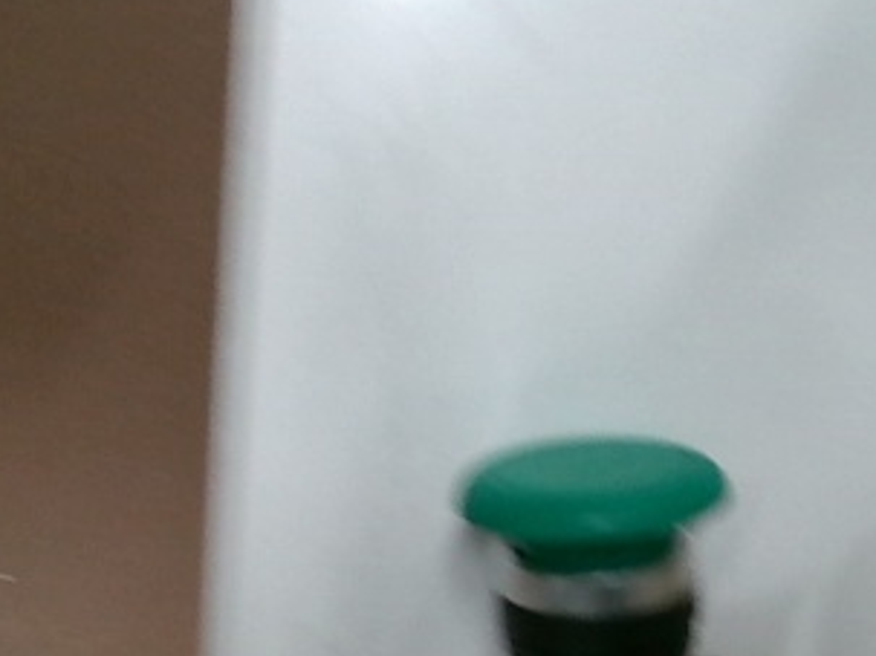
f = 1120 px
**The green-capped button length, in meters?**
Around 0.044 m

